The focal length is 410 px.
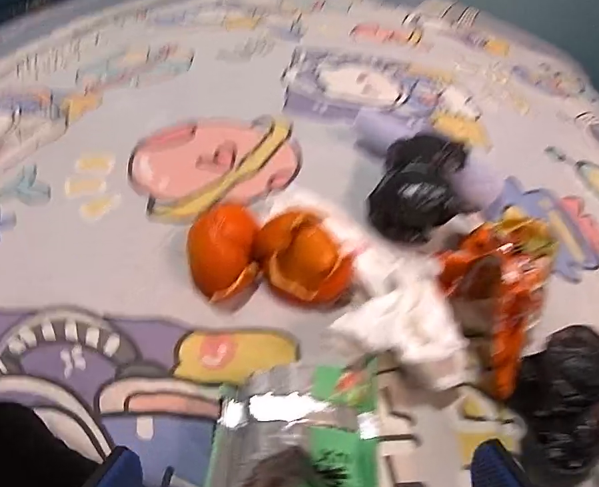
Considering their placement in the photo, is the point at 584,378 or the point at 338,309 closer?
the point at 584,378

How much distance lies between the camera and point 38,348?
0.681 feet

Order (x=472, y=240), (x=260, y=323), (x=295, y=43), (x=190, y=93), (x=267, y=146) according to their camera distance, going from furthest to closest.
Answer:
1. (x=295, y=43)
2. (x=190, y=93)
3. (x=267, y=146)
4. (x=472, y=240)
5. (x=260, y=323)

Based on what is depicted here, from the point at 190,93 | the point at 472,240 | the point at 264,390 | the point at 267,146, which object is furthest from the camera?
the point at 190,93

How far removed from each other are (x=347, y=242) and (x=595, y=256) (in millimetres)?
269

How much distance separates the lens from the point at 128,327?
0.223 metres

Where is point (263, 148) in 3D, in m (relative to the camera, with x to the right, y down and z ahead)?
(-0.033, -0.090, 0.380)

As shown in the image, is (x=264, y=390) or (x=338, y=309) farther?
(x=338, y=309)

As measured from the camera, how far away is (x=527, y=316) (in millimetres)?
210

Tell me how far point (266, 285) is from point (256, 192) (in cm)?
10.0

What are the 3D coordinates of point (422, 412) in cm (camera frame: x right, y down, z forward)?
(6.7, 8.9, 20.0)

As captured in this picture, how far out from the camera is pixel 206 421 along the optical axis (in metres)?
0.188

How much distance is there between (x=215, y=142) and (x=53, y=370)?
256 millimetres

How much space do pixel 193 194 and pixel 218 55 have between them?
1.173ft

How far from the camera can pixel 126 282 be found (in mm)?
247

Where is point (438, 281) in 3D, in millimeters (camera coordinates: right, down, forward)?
(78, 19, 220)

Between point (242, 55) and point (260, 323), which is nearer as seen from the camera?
point (260, 323)

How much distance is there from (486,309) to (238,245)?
14.8 centimetres

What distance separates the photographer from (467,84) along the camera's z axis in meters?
0.596

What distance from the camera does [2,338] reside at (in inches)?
8.23

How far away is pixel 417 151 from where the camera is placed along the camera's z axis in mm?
323

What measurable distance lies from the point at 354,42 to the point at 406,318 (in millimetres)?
629

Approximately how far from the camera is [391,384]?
0.688 ft
